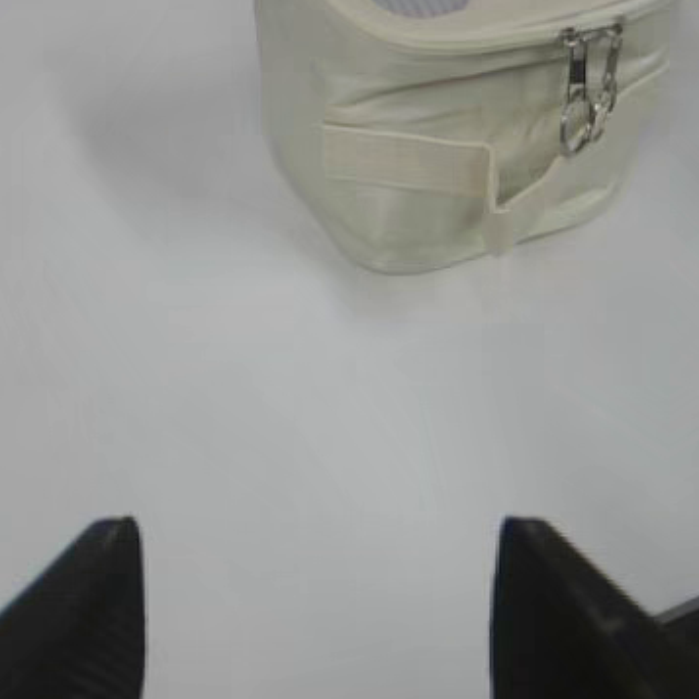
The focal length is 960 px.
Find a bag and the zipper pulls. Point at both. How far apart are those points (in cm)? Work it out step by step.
Bag: pixel (470, 69), depth ≈ 37.5 cm
Zipper pulls: pixel (588, 83), depth ≈ 40.9 cm
Gap in the image plane ≈ 5.6 cm
Depth gap = 40.9 − 37.5 = 3.4 cm
Straight-line distance = √(gap in the image plane² + depth gap²) = √(5.6² + 3.4²) = 6.6 cm
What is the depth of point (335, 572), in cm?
37.2
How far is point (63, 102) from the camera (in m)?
0.570
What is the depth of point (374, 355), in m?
0.441
